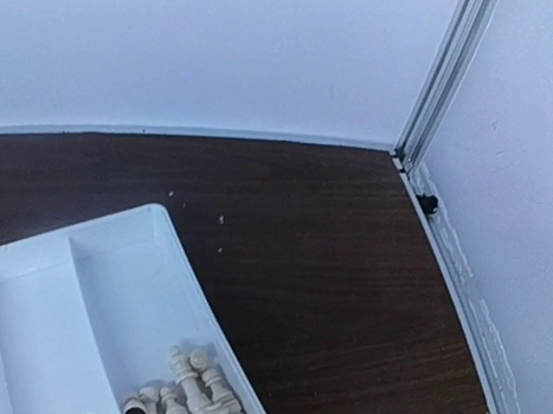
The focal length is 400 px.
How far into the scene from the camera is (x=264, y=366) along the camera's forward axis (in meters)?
0.29

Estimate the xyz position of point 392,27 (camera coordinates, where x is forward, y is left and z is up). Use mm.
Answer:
(424, -135, 209)

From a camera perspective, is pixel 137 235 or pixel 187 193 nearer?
pixel 137 235

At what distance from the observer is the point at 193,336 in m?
0.28

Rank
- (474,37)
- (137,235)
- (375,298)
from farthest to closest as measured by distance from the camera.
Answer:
(474,37), (375,298), (137,235)

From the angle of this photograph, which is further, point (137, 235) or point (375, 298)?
point (375, 298)

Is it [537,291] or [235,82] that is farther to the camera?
[235,82]

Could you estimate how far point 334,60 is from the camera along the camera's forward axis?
45.0 centimetres

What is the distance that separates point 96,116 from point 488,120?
466 mm

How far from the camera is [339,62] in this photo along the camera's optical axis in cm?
45.1

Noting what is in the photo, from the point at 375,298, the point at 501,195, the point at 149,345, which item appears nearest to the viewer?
the point at 149,345

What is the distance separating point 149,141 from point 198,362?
27.7 centimetres

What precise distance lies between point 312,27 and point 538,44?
244mm

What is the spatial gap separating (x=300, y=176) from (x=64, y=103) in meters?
0.30

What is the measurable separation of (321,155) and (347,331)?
229mm

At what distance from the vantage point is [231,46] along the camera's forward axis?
422 mm

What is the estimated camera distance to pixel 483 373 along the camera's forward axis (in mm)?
314

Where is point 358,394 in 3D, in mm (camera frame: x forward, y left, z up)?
(281, -64, -143)

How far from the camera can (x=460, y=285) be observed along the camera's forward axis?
0.42 m

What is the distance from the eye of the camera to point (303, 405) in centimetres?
26.9

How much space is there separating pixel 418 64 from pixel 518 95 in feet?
0.46

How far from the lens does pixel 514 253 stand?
360 mm

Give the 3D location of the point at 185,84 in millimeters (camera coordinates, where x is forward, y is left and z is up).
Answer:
(449, 106, 144)
